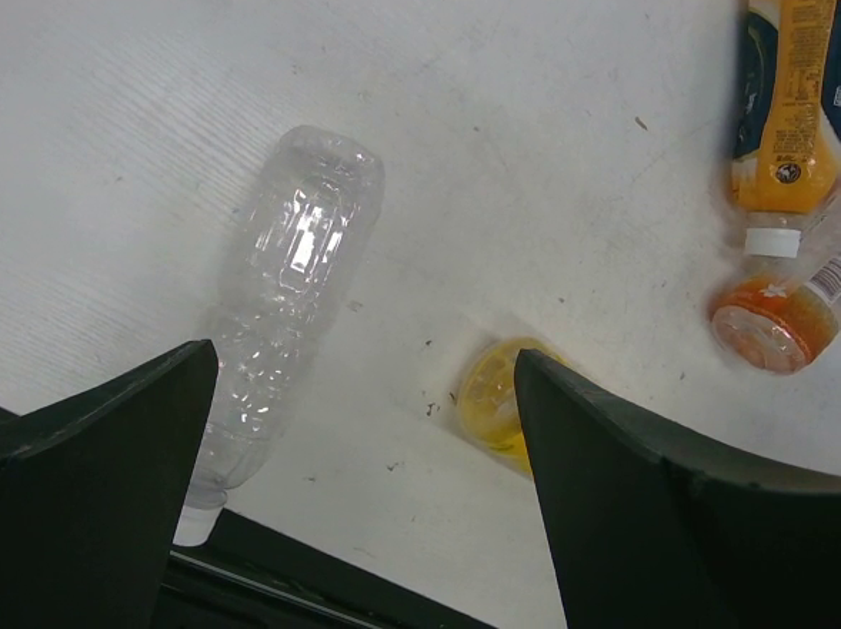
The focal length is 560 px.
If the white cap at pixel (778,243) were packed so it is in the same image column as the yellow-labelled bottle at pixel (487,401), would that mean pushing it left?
yes
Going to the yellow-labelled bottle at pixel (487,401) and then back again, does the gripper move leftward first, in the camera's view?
no
